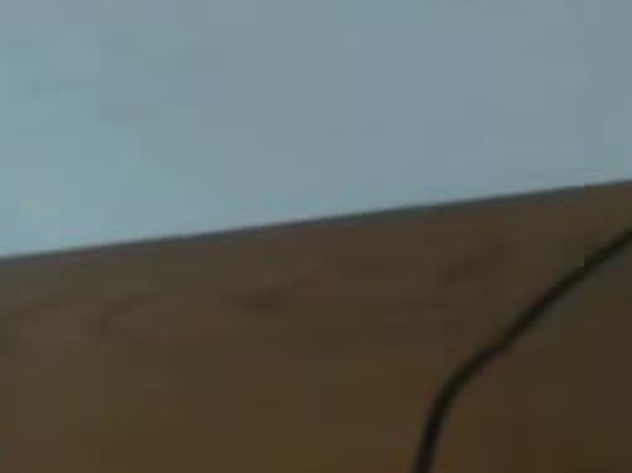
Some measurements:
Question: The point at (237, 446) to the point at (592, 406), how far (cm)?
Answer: 18 centimeters.

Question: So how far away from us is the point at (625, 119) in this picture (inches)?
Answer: 23 inches.

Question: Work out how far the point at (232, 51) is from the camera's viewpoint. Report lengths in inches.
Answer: 23 inches.

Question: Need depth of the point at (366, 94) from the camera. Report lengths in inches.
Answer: 23 inches.

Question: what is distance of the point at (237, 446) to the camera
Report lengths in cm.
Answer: 44 centimeters.

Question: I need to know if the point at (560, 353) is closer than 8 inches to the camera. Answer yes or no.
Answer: No.

